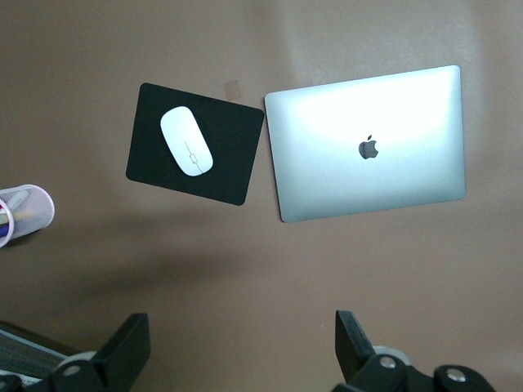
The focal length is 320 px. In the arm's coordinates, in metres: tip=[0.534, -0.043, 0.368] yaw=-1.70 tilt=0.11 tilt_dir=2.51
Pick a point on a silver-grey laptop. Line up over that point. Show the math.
Silver-grey laptop: at (374, 143)
Spot straight below the gripper: (269, 196)
Gap right in the image ≈ 0.168 m
Gap up in the image ≈ 0.084 m
Image right, in the arm's axes = (cos(yaw), sin(yaw)) = (cos(-1.70), sin(-1.70)) = (-0.129, -0.992)
Image up, in the arm's axes = (-sin(yaw), cos(yaw)) = (0.992, -0.129)
Move = gap right × image right + gap up × image up = 0.168 × (-0.129, -0.992) + 0.084 × (0.992, -0.129) = (0.062, -0.177) m
New position = tip + move = (0.534, -0.043) + (0.062, -0.177) = (0.596, -0.220) m
Length of the move = √(0.062² + (-0.177)²) = 0.188 m
Already lined up (within 0.02 m)? 0.188 ≥ 0.02, so no
